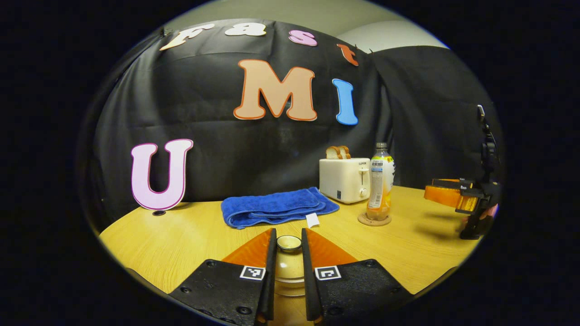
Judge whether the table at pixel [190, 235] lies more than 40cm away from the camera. no
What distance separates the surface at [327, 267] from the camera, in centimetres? approx. 6.7cm
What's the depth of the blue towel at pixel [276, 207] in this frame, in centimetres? approx. 38.0cm
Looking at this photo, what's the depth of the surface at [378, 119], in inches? approx. 25.6in
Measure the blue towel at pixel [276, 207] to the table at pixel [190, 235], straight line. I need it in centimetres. approx. 24.1cm
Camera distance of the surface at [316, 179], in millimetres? approx. 636mm
